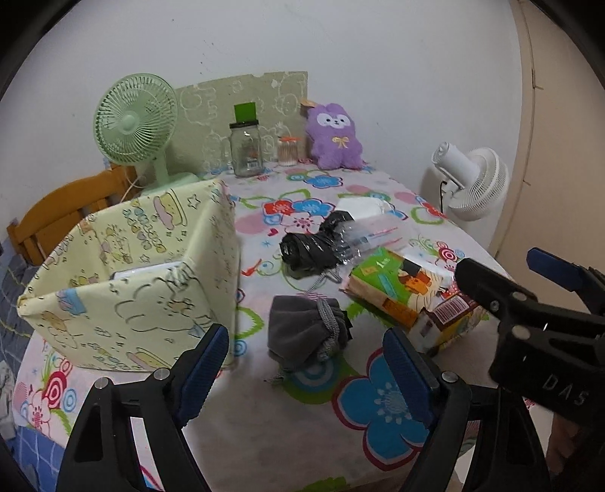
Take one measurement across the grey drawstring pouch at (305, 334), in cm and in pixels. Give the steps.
Physical size ≈ 5.6 cm
Edge pixels: (267, 334), (350, 334)
Apparent size = 350 - 267 = 83 px
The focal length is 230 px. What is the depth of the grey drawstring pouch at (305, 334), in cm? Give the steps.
Distance from the camera = focal length × physical size / apparent size = 230 × 5.6 / 83 = 15.5 cm
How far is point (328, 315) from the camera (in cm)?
15.2
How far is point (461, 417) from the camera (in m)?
0.046
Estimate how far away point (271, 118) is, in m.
0.571
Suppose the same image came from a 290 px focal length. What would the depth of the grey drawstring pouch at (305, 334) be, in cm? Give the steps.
Distance from the camera = focal length × physical size / apparent size = 290 × 5.6 / 83 = 19.6 cm
